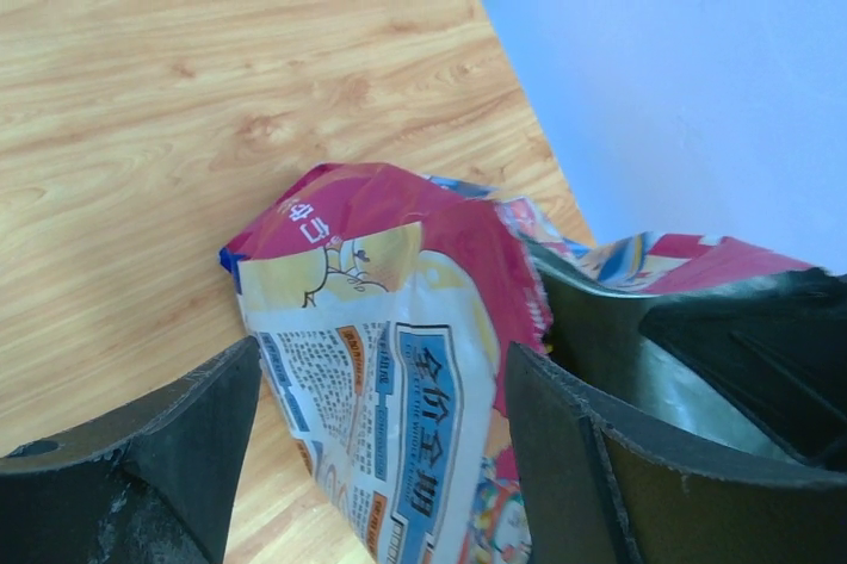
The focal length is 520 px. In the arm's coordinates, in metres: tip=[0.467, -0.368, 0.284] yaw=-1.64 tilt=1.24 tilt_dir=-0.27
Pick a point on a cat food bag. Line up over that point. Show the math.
Cat food bag: at (378, 265)
Going straight down, the gripper lands at: (194, 405)
Error right in the image ≈ 0.033 m
Error up in the image ≈ 0.051 m
Image right, in the arm's axes = (cos(yaw), sin(yaw)) = (cos(-1.64), sin(-1.64)) = (-0.069, -0.998)
Image up, in the arm's axes = (-sin(yaw), cos(yaw)) = (0.998, -0.069)
Move = error right × image right + error up × image up = 0.033 × (-0.069, -0.998) + 0.051 × (0.998, -0.069) = (0.049, -0.036) m
Target = tip + move = (0.467, -0.368) + (0.049, -0.036) = (0.516, -0.404) m
Distance to move = √(0.049² + (-0.036)²) = 0.061 m
Lined up before moving (within 0.02 m)? 0.061 ≥ 0.02, so no
